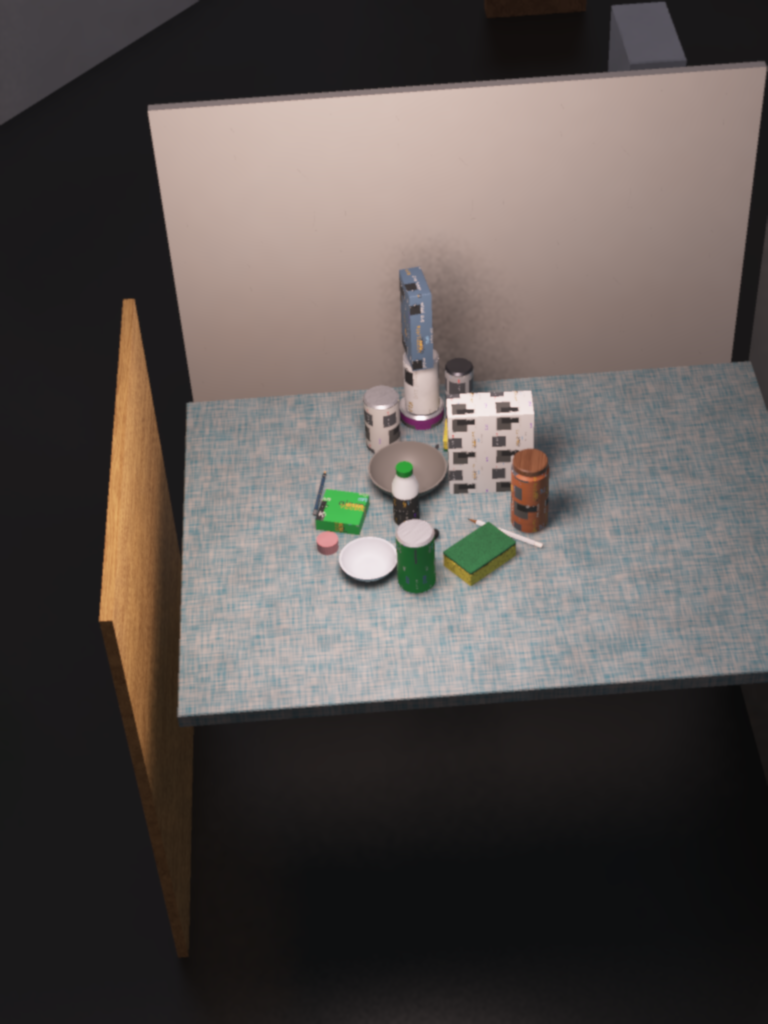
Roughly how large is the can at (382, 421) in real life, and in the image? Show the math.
Physical size ≈ 11.2 cm
Endpoints: (380, 386), (384, 446)
Size in the image = √((384 − 380)² + (446 − 386)²) = 60 px
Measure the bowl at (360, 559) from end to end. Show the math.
Physical size ≈ 10.0 cm
Endpoints: (339, 559), (396, 559)
Size in the image = 396 − 339 = 57 px
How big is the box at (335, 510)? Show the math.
Physical size ≈ 8.4 cm
Endpoints: (319, 509), (365, 514)
Size in the image = √((365 − 319)² + (514 − 509)²) = 46 px
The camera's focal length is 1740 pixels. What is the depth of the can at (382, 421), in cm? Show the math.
Depth = focal length × physical size ÷ size in the image = 1740 × 11.2 ÷ 60 = 324.8 cm
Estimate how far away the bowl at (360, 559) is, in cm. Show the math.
Depth = focal length × physical size ÷ size in the image = 1740 × 10.0 ÷ 57 = 305.3 cm
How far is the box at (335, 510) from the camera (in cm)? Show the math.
Depth = focal length × physical size ÷ size in the image = 1740 × 8.4 ÷ 46 = 317.7 cm
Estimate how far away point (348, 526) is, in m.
3.10
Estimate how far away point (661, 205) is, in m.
3.39
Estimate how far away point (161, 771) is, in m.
3.11
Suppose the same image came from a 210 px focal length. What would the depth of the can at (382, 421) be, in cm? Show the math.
Depth = focal length × physical size ÷ size in the image = 210 × 11.2 ÷ 60 = 39.2 cm
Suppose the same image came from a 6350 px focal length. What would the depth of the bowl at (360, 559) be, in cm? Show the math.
Depth = focal length × physical size ÷ size in the image = 6350 × 10.0 ÷ 57 = 1114.0 cm
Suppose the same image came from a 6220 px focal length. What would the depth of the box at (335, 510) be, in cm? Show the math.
Depth = focal length × physical size ÷ size in the image = 6220 × 8.4 ÷ 46 = 1135.8 cm
